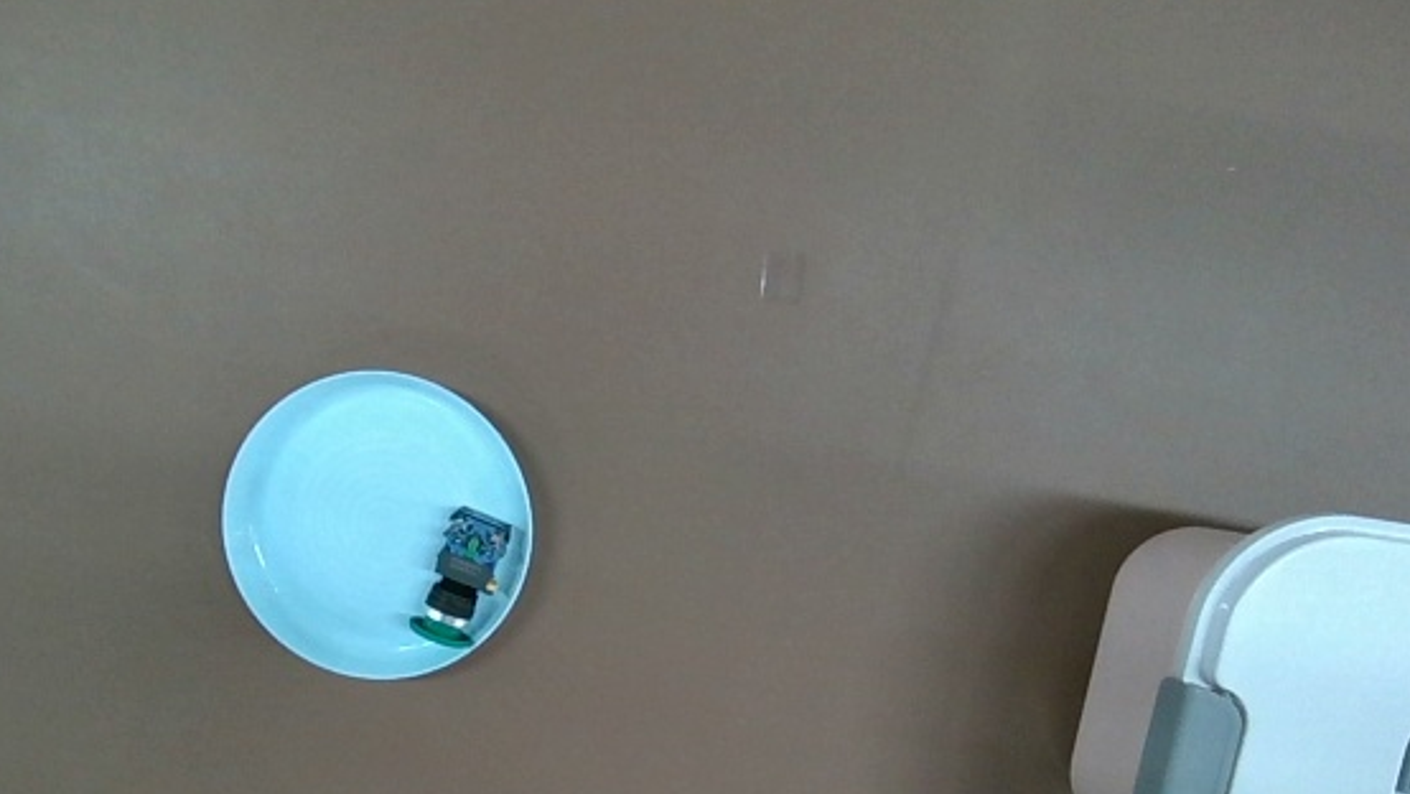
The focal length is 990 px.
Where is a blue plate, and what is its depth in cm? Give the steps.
Pixel: (311, 558)
Opposite edges: (222, 526), (535, 526)
Span in pixels = 535 - 222 = 313 px
True span ~ 18.8 cm
Depth = focal length * true span / span in pixels = 990 * 18.8 / 313 = 59.5 cm
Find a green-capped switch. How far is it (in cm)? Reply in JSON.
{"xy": [464, 576], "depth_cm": 57.4}
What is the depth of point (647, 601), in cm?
60.3
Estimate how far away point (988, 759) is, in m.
0.608
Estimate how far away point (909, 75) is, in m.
0.560
